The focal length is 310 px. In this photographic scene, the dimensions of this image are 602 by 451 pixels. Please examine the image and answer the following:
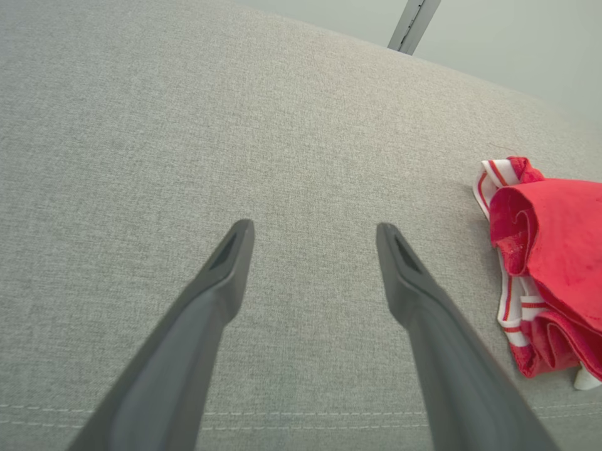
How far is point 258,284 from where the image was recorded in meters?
0.182

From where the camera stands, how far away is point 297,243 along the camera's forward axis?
19.9 cm

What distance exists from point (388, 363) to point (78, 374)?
16.5 cm

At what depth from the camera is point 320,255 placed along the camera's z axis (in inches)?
7.85

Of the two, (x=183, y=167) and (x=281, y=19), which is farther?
(x=281, y=19)

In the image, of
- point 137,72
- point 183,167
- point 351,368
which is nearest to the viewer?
point 351,368

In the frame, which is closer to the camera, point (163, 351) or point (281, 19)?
point (163, 351)

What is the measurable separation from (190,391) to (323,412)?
0.437 feet

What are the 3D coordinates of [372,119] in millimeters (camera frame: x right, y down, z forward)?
(69, -101, 288)

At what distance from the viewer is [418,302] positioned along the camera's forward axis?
0.254 ft

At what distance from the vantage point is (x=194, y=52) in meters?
0.282

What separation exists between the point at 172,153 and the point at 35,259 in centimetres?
9.9

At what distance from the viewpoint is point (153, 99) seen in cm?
23.2

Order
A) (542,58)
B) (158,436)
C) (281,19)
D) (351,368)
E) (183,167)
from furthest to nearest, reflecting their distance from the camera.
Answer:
(542,58) > (281,19) > (183,167) > (351,368) > (158,436)

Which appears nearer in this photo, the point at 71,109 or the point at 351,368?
the point at 351,368

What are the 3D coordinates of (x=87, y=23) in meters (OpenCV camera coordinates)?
(-0.203, -0.192, 0.276)

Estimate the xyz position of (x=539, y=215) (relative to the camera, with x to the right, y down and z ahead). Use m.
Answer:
(0.161, -0.006, 0.200)

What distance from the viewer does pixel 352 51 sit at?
379 millimetres

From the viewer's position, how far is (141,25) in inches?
11.47

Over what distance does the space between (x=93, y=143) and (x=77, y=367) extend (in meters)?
0.136

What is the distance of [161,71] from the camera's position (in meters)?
0.253

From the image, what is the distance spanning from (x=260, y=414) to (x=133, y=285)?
0.316 ft

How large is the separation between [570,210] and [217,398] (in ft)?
0.875
